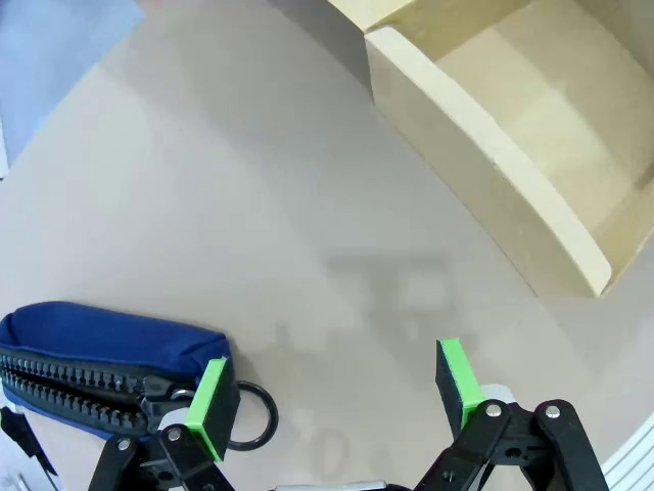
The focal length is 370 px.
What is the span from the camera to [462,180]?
0.216 meters

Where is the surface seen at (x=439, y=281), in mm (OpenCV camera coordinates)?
(75, 21, 241)

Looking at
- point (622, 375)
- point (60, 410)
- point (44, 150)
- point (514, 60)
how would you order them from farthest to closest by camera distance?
point (44, 150) > point (514, 60) > point (622, 375) > point (60, 410)

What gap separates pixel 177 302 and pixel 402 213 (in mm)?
180

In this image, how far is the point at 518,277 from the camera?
23.2 cm

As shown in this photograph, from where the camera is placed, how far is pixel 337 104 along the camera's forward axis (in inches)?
10.44

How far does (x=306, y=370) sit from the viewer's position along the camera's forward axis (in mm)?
249

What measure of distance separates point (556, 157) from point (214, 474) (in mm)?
285

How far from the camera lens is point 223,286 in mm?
264

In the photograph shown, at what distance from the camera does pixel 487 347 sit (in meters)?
0.231

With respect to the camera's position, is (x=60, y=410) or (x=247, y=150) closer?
(x=60, y=410)

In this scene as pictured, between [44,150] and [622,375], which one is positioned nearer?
[622,375]

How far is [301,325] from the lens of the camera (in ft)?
0.828

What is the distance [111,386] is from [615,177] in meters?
0.376

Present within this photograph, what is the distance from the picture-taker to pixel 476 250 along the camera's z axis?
239 millimetres

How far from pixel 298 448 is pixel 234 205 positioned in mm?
186

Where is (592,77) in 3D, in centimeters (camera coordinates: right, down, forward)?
(22.7, -14.9, 23.4)

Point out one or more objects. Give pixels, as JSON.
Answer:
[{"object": "pouch", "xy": [102, 357]}, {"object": "box", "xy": [511, 133]}]
